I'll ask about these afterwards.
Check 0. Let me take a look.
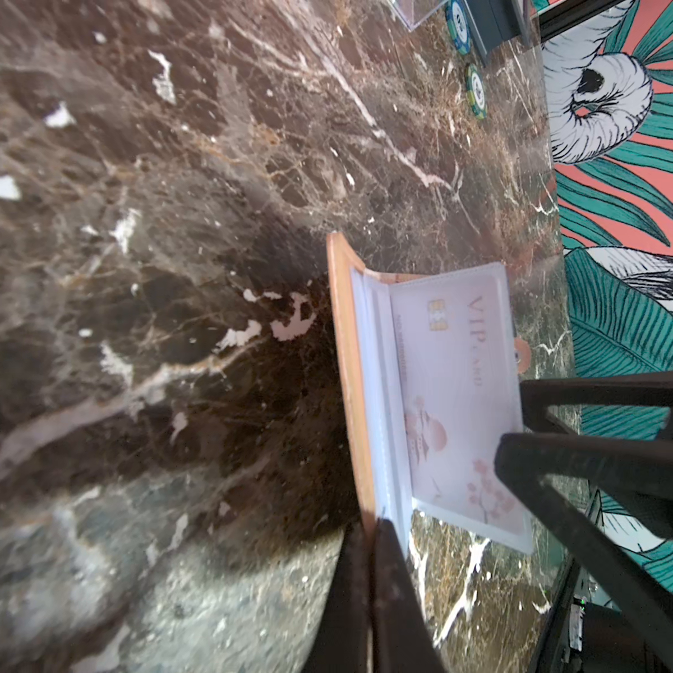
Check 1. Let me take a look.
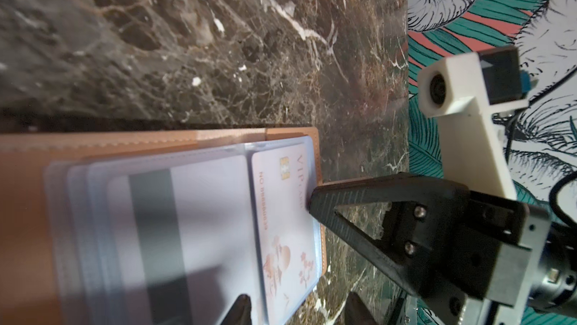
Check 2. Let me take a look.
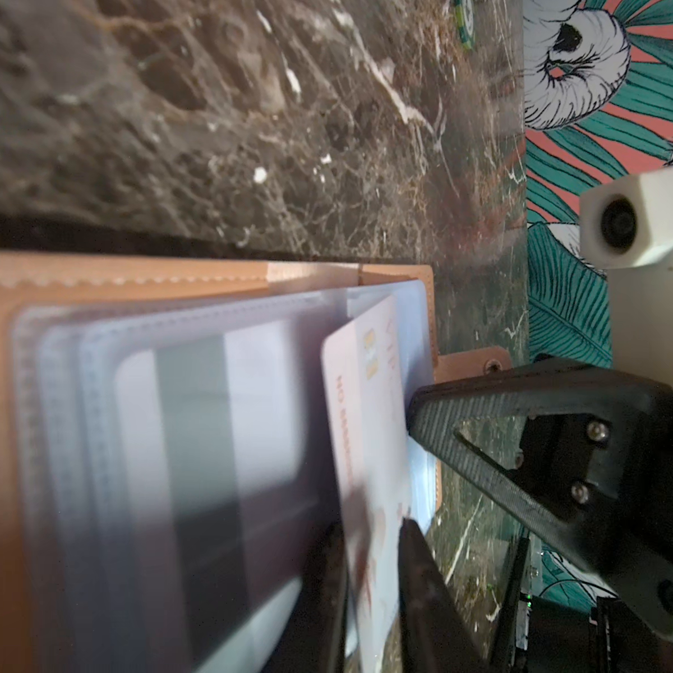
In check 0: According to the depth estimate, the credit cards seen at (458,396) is 131 millimeters from the camera.
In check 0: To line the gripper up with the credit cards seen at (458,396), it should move 33 millimeters right and 8 millimeters up.
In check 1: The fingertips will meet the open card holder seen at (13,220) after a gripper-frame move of 67 millimeters left, 51 millimeters up and 14 millimeters back.
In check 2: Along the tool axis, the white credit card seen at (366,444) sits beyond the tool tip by 17 millimeters.
